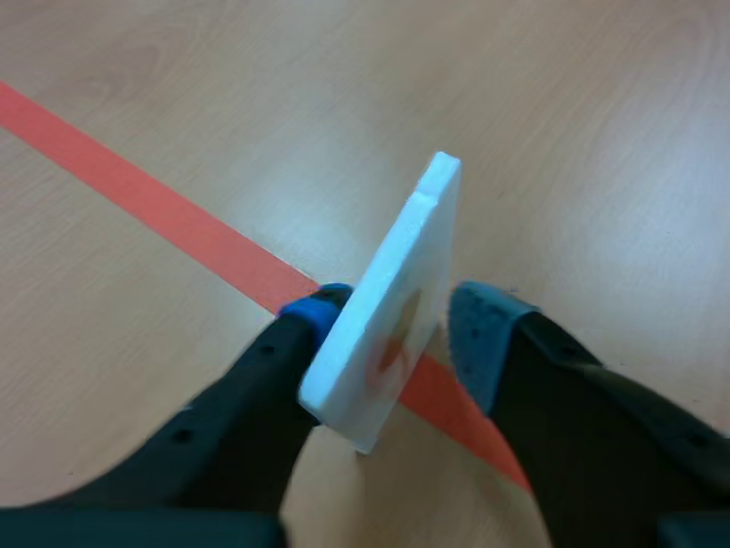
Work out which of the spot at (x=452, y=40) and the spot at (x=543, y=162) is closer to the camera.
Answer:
spot at (x=543, y=162)
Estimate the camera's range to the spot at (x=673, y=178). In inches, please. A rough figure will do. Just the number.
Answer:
7
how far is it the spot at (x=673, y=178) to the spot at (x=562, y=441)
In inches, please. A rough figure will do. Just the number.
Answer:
6
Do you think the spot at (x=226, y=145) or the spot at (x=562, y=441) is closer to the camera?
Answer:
spot at (x=562, y=441)
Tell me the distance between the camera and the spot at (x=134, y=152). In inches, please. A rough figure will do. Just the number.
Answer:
8
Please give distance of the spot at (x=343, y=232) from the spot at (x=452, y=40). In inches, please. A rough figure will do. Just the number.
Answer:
5
